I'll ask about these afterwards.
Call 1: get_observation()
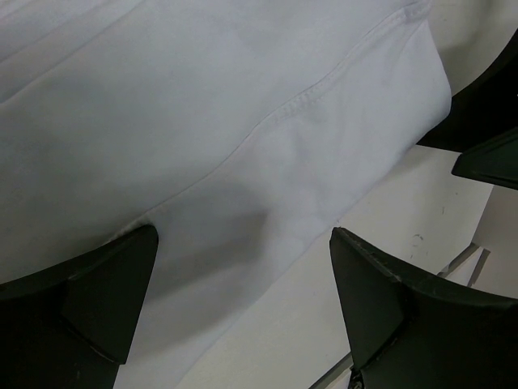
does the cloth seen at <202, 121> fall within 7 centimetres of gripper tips yep
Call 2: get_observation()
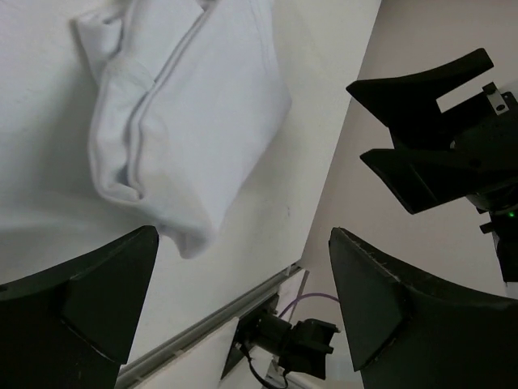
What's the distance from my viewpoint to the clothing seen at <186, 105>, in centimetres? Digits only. 20.7
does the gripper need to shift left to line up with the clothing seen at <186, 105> yep
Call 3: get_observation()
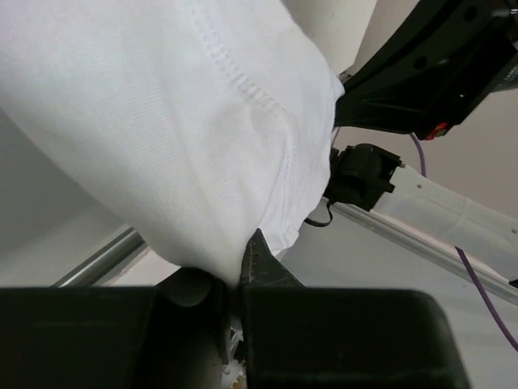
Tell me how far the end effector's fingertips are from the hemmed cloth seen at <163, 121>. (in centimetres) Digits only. 6.6
